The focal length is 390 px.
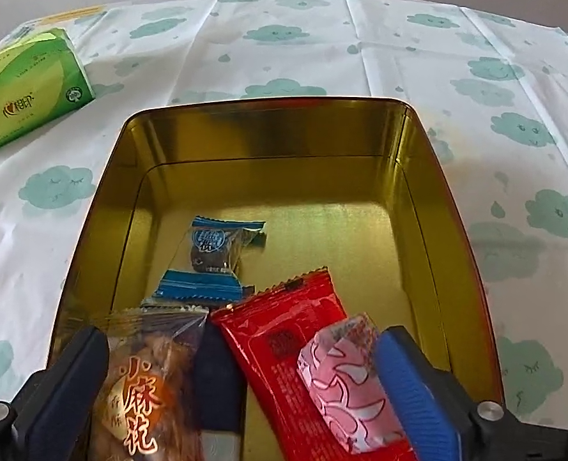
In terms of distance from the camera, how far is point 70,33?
1.449ft

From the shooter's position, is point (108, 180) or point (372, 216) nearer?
point (108, 180)

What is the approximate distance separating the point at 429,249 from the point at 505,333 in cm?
6.5

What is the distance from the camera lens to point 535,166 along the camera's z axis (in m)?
0.263

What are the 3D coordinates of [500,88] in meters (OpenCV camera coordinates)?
(0.216, -0.136, 0.327)

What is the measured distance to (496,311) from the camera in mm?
195

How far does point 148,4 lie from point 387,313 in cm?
52.5

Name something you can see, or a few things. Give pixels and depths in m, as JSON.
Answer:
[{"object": "gold tin", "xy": [445, 203], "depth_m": 0.180}]

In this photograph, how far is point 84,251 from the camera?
16.7 cm

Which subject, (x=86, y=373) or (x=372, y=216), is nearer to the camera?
(x=86, y=373)

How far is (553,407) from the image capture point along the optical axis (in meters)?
0.159

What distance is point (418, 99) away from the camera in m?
0.310

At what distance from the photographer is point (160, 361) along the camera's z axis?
0.144 meters

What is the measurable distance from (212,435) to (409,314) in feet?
0.379

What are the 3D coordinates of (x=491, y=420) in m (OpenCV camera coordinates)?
(0.046, 0.041, 0.070)

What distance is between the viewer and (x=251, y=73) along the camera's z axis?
1.101 feet

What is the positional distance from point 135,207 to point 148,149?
0.039 meters

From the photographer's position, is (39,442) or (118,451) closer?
(39,442)
